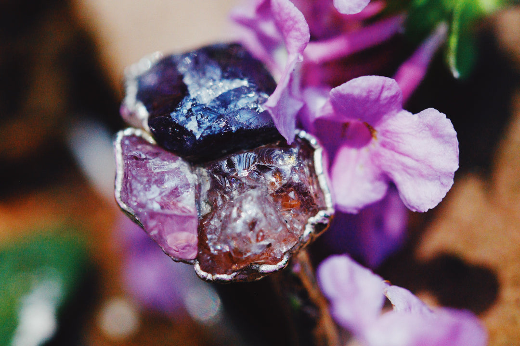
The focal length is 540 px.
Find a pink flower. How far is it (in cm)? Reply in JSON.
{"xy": [381, 144], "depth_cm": 4.8}
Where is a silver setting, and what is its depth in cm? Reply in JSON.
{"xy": [253, 267], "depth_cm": 4.4}
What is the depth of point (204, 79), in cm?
4.7
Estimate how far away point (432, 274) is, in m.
0.061
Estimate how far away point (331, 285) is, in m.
0.053
